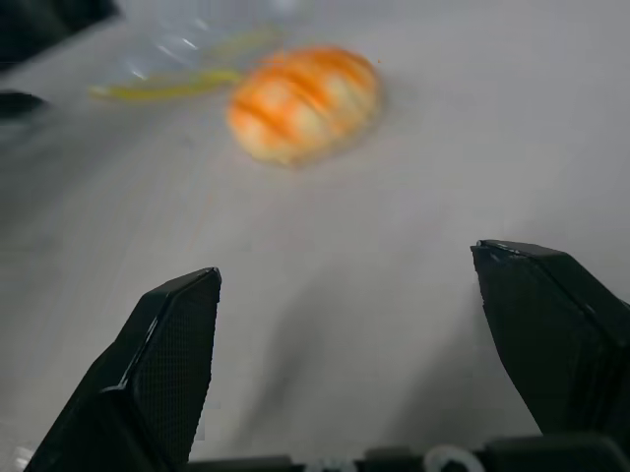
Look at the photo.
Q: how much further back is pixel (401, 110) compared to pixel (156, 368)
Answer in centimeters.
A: 15.7 cm
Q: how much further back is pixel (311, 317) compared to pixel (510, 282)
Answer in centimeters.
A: 5.9 cm
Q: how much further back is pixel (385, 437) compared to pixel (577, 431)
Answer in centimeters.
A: 4.3 cm
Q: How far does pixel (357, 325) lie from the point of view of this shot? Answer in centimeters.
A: 13.3 cm
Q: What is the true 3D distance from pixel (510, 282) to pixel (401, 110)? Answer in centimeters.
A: 16.3 cm
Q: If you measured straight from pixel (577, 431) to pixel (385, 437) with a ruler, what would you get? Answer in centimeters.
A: 5.4 cm
